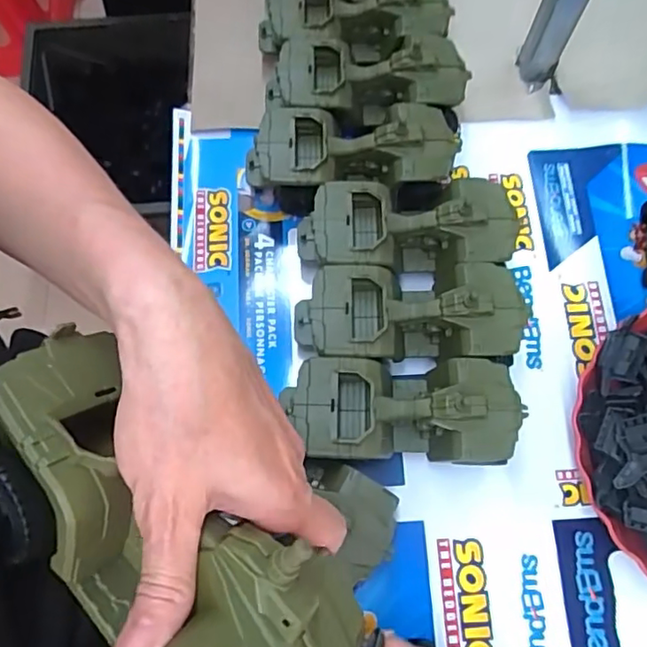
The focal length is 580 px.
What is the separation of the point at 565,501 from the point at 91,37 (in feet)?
3.882

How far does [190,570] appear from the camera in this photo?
208mm

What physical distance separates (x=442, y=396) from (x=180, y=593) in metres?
0.279

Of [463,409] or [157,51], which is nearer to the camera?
[463,409]

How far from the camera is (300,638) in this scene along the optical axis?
0.209m

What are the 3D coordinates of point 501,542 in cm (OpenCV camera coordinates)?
(14.6, 18.1, 48.0)

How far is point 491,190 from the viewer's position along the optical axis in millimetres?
508

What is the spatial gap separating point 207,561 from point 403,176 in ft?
1.280

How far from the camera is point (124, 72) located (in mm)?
1199

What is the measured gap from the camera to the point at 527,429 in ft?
1.667

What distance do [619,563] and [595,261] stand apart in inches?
10.50

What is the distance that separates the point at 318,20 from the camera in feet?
1.860

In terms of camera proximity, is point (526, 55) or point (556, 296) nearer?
point (556, 296)

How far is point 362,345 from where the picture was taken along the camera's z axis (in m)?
0.466

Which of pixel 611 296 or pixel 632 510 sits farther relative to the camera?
pixel 611 296

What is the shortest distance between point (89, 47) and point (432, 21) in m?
0.880

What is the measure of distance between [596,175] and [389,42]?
0.812 ft

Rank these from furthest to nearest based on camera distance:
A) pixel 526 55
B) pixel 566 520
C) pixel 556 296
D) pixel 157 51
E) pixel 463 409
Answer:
pixel 157 51 → pixel 526 55 → pixel 556 296 → pixel 566 520 → pixel 463 409

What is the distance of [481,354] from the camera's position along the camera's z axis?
463 millimetres

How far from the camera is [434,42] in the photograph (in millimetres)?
546

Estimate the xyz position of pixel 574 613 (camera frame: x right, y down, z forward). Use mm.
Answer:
(201, 232, 466)

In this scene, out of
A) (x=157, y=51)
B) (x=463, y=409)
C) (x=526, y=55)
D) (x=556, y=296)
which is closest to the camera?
(x=463, y=409)

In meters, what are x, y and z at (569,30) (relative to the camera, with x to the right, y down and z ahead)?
(0.238, -0.283, 0.563)
